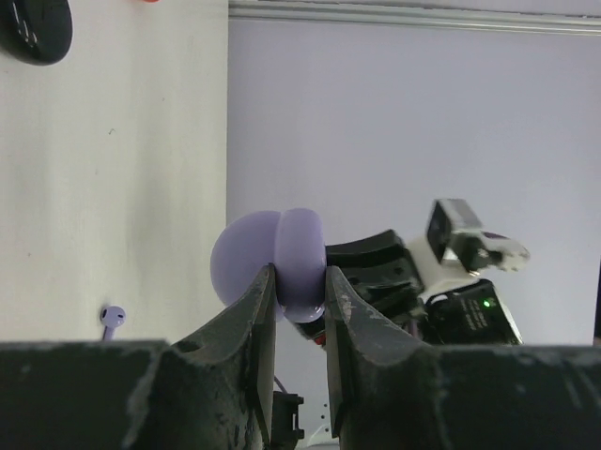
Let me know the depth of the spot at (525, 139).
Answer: 0.844 m
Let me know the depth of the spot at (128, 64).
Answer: 0.294 m
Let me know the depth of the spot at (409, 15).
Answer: 0.805 m
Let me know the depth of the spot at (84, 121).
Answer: 0.233 m
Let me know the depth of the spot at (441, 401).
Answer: 0.037 m
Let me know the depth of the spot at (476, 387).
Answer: 0.033 m
